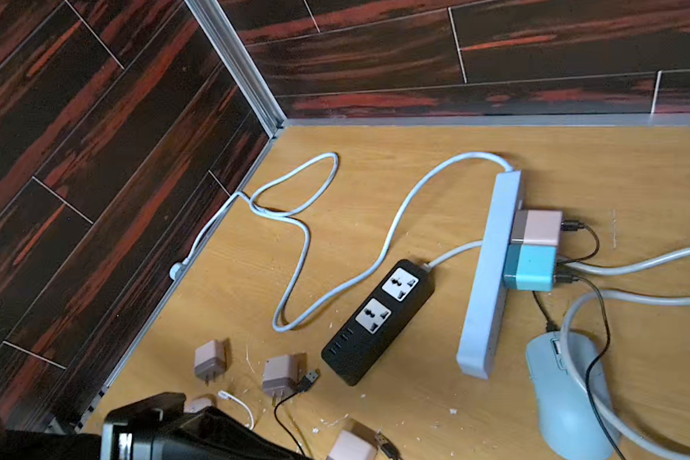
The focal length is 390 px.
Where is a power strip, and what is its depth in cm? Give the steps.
Pixel: (368, 332)
Opposite edges: (335, 372), (423, 267)
Size in pixels = √((423 − 335)² + (372 − 267)²) = 137 px
Actual size ≈ 15.8 cm
Depth = focal length × actual size ÷ size in pixels = 390 × 15.8 ÷ 137 = 45.0 cm
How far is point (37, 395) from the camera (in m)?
0.698
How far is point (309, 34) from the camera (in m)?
0.675
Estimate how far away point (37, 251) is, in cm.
64.6
